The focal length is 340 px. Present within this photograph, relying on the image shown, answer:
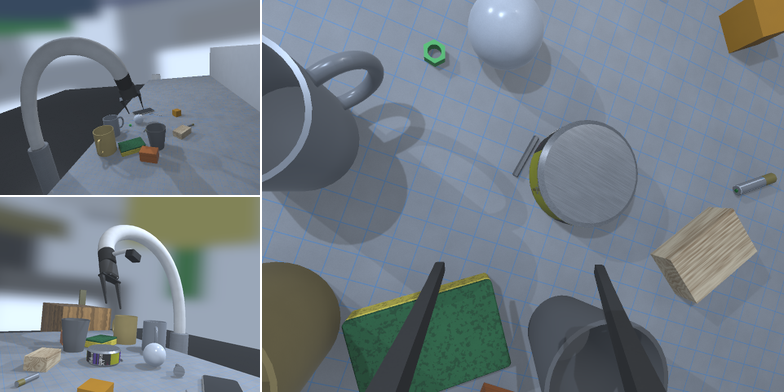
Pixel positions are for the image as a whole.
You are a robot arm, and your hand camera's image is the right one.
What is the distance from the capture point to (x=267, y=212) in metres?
0.25

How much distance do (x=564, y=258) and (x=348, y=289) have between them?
6.86 inches

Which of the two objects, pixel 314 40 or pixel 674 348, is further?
pixel 674 348

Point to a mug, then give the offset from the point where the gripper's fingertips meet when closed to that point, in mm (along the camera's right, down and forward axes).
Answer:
(324,117), offset (-106, -73, 36)

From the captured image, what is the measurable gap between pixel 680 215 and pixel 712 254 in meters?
0.04

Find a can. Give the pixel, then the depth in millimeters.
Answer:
[583, 174], 265 millimeters

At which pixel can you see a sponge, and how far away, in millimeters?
[448,342], 252 millimeters

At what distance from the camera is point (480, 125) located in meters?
0.28

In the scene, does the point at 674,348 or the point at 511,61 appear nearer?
the point at 511,61

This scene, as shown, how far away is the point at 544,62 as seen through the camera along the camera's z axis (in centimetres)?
29.3

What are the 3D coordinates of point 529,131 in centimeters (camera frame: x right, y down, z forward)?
(0.6, -5.5, 29.1)

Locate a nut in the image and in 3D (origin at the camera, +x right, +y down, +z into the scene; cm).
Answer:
(434, 46), at (-6.9, -11.7, 26.8)

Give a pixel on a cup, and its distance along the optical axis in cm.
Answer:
(586,352), 29.4 cm

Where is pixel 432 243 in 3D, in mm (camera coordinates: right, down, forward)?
(-73, 38, 274)

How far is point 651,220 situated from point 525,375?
177mm

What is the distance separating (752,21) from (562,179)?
0.747ft

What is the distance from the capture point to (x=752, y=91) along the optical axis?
342mm

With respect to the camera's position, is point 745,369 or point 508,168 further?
point 745,369

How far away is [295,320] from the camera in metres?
0.20

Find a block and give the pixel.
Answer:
[704, 253]

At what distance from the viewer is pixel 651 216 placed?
1.044 feet

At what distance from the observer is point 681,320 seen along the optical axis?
32.7 centimetres

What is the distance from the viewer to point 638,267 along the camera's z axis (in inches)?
12.43
